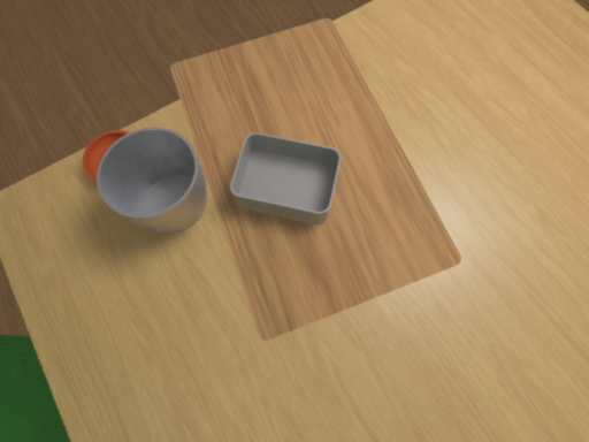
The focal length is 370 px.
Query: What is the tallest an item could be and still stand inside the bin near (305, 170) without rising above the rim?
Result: 3 cm
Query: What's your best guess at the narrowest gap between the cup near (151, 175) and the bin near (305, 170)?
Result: 2 cm
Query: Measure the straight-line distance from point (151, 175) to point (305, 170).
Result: 16 cm
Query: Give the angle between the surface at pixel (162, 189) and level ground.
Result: 0 deg
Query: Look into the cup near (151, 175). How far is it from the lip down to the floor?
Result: 7 cm
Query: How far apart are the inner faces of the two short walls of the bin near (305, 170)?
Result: 9 cm
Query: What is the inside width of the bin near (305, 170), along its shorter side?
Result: 7 cm
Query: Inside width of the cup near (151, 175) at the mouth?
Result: 8 cm
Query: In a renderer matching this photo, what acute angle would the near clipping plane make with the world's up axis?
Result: 70 deg
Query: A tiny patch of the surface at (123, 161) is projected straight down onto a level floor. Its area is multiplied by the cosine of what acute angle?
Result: 86 deg
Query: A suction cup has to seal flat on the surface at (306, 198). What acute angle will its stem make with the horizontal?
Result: 90 deg
